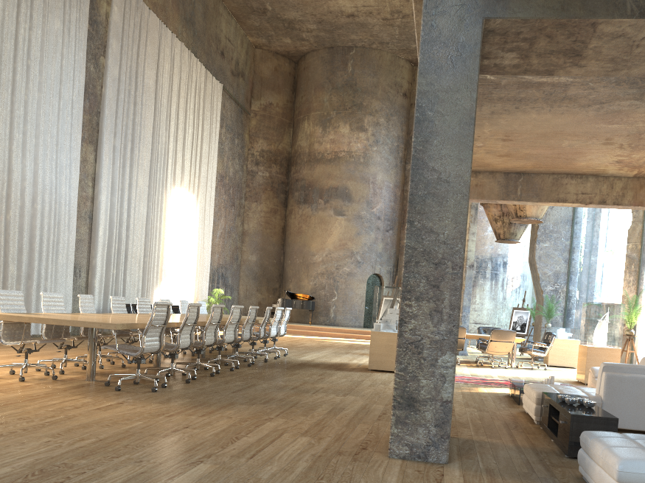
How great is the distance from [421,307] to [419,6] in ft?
9.62

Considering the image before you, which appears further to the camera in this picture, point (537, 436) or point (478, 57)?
point (537, 436)

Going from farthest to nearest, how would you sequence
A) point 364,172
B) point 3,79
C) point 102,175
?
point 364,172 > point 102,175 > point 3,79

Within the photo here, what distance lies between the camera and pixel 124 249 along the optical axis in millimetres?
17222

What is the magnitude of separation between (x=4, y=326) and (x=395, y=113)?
22.1 m

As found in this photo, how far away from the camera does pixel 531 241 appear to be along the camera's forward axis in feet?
62.9

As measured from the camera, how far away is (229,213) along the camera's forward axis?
25.8m

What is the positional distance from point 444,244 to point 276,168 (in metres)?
24.0

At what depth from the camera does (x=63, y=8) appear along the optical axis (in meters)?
14.5

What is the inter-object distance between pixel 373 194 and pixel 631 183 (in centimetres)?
1535

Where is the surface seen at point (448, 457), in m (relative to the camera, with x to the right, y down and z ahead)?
(0.93, 1.59, 4.61)

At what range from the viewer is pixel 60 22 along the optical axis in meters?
14.3

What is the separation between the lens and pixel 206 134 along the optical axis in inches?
893

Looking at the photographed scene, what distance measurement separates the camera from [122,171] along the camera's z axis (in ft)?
56.1

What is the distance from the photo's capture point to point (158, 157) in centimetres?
1903

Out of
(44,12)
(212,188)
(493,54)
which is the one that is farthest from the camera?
(212,188)

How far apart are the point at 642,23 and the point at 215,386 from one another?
5830 millimetres

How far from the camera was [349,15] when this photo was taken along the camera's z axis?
24556 millimetres

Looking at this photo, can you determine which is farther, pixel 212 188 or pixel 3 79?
pixel 212 188

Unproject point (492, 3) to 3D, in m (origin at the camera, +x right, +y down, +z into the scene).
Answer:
(1.23, -1.70, 4.93)

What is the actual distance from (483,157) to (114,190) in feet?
31.2

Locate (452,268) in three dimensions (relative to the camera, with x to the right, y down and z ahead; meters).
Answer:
(0.96, 0.20, 4.76)

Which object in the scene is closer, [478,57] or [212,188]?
[478,57]
